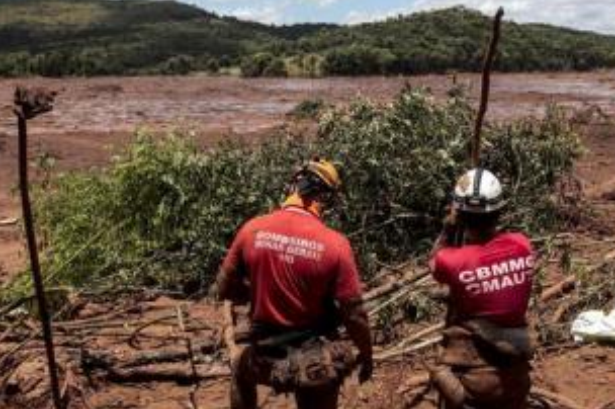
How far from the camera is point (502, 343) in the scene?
3979 mm

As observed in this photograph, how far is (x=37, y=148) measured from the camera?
1994 cm

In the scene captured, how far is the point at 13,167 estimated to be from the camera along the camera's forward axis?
17462 millimetres

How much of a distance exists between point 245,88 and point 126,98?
11.1 meters

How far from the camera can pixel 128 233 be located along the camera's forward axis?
321 inches

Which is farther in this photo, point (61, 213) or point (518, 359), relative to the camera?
point (61, 213)

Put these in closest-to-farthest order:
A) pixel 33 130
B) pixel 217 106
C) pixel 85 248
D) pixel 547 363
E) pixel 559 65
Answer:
pixel 547 363 < pixel 85 248 < pixel 33 130 < pixel 217 106 < pixel 559 65

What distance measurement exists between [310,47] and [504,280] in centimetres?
7651

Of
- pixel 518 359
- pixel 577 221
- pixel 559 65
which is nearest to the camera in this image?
pixel 518 359

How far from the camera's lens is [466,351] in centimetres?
411

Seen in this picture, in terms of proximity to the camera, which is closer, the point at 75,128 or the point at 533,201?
the point at 533,201

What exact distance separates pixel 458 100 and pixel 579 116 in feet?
10.2

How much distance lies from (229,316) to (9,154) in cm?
1461

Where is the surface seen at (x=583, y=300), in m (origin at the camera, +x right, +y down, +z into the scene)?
(2.66, 0.90, 7.04)

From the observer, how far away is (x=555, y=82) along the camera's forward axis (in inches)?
2028

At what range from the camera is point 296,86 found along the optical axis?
50.3m

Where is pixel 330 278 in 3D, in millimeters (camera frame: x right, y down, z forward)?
(135, 391, 4096)

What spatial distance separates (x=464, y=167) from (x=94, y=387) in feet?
14.1

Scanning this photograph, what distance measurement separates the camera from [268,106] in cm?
3541

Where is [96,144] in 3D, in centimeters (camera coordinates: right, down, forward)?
(-611, -181, 2142)

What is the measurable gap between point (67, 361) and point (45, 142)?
16.6 metres

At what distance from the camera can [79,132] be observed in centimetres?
2482

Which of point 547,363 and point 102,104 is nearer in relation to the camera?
point 547,363
